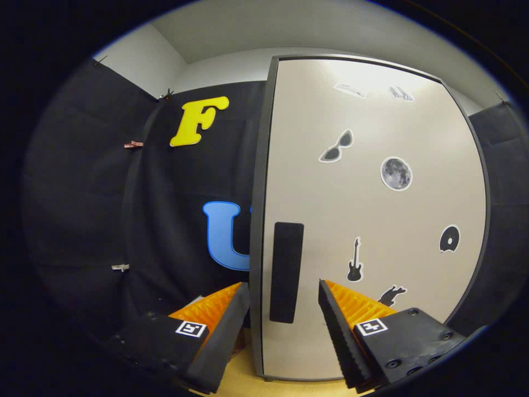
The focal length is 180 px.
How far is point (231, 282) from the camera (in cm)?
67.3
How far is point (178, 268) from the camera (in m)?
0.68
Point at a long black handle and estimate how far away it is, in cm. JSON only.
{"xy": [288, 230], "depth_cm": 19.3}
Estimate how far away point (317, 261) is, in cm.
18.7
